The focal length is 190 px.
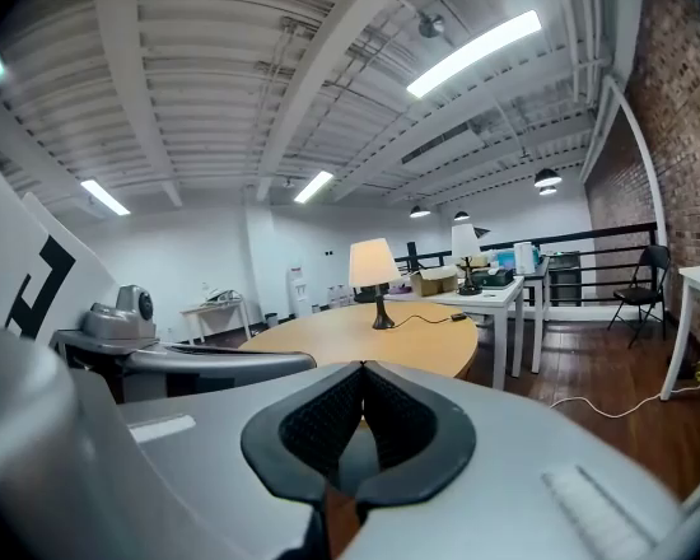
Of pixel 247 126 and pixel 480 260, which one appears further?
pixel 247 126

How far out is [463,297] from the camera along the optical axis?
0.912 metres

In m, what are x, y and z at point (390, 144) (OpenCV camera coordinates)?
(0.667, -2.331, 2.811)

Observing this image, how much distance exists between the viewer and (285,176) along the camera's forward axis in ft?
9.982

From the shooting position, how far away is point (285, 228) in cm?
418.2

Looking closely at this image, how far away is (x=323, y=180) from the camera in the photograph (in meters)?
2.741

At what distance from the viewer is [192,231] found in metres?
3.147

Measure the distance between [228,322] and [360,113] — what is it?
14.387 ft

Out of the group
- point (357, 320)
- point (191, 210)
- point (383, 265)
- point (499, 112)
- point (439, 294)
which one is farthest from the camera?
point (191, 210)

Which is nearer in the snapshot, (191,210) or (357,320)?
(357,320)

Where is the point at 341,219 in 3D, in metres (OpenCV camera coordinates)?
(-0.231, -1.611, 4.968)

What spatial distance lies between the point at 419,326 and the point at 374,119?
9.326 ft

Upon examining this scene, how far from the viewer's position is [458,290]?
39.05 inches

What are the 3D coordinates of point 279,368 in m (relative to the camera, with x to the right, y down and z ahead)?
(-0.041, 0.051, 0.103)

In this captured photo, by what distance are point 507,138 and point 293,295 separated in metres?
5.508

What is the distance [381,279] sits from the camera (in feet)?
2.263

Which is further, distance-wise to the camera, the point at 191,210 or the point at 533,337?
the point at 191,210

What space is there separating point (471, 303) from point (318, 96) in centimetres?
254.9

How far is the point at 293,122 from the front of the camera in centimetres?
166.2

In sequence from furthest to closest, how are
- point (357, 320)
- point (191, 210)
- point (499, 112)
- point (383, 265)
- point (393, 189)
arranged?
point (393, 189), point (191, 210), point (499, 112), point (357, 320), point (383, 265)

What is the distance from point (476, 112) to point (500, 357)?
2.724 metres

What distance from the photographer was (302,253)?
440.5 cm

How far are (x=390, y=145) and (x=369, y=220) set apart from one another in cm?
270.1
